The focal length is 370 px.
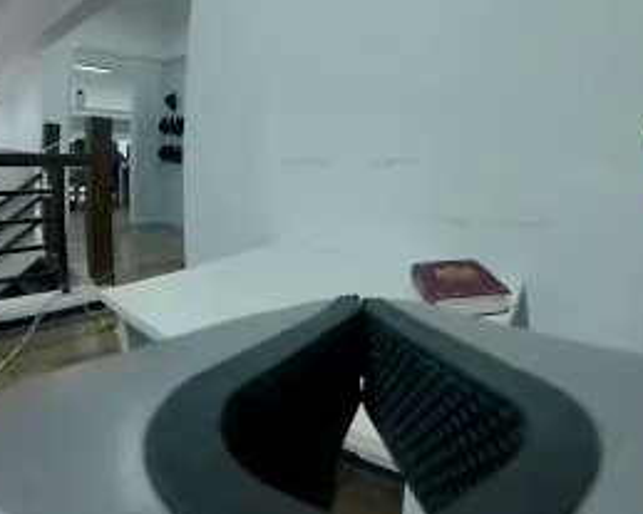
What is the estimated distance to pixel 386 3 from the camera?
895mm

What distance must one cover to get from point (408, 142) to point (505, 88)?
30.3cm

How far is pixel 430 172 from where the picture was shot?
3.175ft

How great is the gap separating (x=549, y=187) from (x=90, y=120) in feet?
8.932

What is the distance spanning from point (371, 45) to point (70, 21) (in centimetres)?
319.6

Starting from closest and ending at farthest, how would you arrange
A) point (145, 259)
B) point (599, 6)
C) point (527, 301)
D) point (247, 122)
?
point (599, 6)
point (527, 301)
point (247, 122)
point (145, 259)

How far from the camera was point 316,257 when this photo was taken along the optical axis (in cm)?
119.4

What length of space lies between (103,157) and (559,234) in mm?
2719

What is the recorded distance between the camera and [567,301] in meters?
0.851

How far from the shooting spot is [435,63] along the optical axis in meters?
0.868

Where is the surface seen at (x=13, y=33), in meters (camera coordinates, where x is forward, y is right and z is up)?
(3.817, -4.419, 2.625)

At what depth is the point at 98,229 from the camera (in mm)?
2572

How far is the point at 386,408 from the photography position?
0.113 meters

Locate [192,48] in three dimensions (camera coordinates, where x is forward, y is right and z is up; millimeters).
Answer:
(1448, -603, 881)

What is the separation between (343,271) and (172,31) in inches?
208.05

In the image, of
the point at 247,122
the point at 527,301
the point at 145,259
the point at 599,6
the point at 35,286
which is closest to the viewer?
the point at 599,6

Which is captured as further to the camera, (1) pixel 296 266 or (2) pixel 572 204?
(1) pixel 296 266

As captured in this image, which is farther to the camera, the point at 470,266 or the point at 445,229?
the point at 445,229

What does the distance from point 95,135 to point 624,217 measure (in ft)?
9.461

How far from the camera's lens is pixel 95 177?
244.1 cm

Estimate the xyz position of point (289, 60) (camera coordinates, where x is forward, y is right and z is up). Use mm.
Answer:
(1150, -123, 653)

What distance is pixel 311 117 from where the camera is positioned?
3.770 ft
